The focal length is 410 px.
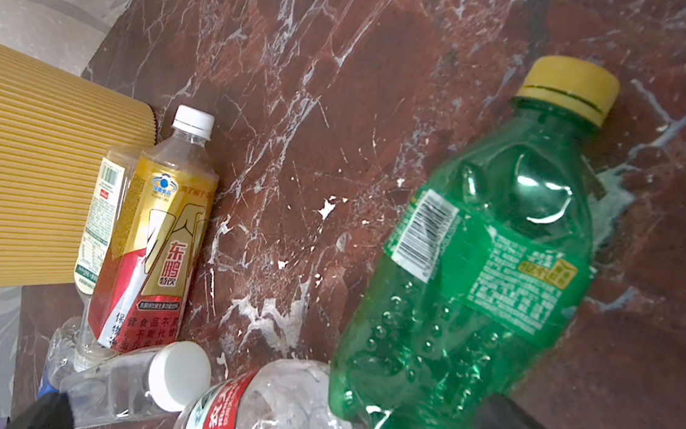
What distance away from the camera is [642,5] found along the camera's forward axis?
7.02 inches

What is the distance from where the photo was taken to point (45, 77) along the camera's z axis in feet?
1.073

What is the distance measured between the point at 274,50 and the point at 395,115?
12.9 cm

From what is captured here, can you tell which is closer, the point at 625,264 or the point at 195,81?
the point at 625,264

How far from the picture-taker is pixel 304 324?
0.262 m

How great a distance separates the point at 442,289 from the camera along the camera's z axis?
176mm

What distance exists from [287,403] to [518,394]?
9.4 centimetres

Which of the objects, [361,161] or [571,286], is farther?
[361,161]

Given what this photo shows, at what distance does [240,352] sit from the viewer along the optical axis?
11.63 inches

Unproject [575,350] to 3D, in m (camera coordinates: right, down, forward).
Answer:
(0.086, 0.047, 0.182)

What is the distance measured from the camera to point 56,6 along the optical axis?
52.4 cm

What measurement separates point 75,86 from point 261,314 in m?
0.276

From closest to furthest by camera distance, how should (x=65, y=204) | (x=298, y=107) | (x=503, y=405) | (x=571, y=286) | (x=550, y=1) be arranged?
(x=503, y=405)
(x=571, y=286)
(x=550, y=1)
(x=298, y=107)
(x=65, y=204)

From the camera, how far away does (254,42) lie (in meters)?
0.327

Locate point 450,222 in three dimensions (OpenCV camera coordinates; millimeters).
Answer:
(41, 2, 176)

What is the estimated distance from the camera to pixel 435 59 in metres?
0.228

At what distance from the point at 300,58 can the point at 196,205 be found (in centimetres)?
12.8

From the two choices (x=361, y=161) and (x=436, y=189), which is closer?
(x=436, y=189)

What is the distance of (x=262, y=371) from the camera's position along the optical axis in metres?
0.193

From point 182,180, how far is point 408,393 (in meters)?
0.204

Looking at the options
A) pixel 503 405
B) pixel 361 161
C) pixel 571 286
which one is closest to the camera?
pixel 503 405

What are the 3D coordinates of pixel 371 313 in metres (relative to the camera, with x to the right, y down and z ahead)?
(0.010, 0.038, 0.181)

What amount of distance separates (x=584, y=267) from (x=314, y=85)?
18.5 cm
